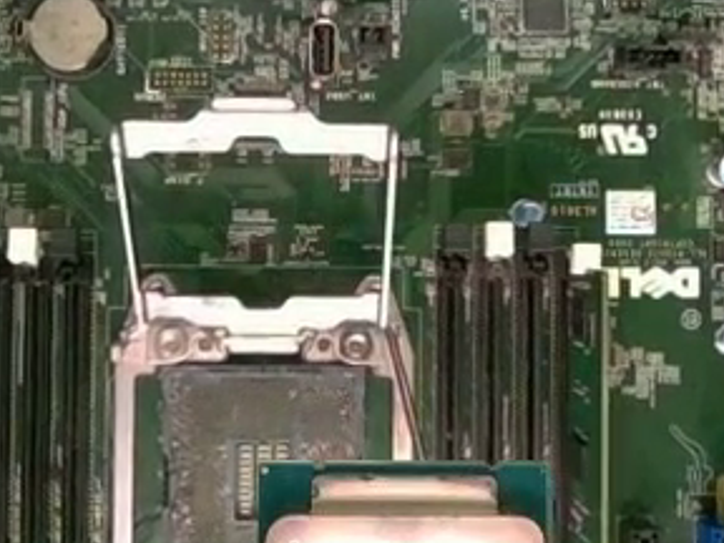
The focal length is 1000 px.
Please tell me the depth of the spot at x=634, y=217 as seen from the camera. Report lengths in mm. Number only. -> 260
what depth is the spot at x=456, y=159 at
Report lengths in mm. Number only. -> 257
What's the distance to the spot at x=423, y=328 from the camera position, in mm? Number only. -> 257
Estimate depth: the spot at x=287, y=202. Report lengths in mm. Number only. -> 256
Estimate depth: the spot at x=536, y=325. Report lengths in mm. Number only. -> 255
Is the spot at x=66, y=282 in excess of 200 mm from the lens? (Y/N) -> Y.
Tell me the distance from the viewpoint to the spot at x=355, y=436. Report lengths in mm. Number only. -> 256
